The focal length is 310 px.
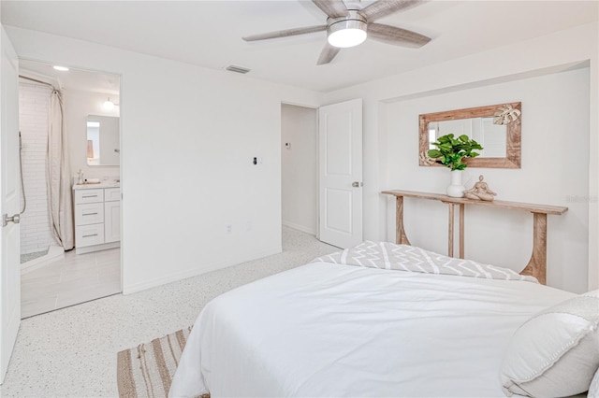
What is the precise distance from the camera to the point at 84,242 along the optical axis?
4.30 m

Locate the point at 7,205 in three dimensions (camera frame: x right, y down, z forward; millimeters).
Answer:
(-1794, 37, 1931)

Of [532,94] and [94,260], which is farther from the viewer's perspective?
[94,260]

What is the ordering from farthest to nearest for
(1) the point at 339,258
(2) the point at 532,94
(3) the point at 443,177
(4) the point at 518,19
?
1. (3) the point at 443,177
2. (2) the point at 532,94
3. (4) the point at 518,19
4. (1) the point at 339,258

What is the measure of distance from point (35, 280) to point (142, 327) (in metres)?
1.82

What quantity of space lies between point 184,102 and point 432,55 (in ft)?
8.45

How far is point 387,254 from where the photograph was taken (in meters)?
2.04

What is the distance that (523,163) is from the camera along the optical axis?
3.06m

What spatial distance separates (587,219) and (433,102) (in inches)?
74.4

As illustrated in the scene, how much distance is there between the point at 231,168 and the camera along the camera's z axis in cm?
377

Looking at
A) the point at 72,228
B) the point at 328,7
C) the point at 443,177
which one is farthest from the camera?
the point at 72,228

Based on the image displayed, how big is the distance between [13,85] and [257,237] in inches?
107

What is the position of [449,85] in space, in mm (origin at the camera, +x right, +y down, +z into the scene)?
(1576, -1193, 3293)

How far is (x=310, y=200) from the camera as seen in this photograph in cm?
550

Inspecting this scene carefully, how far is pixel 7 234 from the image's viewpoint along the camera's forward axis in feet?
6.24

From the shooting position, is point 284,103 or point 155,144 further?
point 284,103

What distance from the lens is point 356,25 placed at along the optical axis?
5.59ft

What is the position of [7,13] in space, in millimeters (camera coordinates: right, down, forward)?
(-2058, -1311, 2215)

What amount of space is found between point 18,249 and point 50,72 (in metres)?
2.62

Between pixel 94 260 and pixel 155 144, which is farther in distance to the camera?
pixel 94 260

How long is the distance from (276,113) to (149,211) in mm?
1998

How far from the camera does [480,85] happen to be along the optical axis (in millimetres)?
3242

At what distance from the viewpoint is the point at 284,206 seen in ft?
20.3
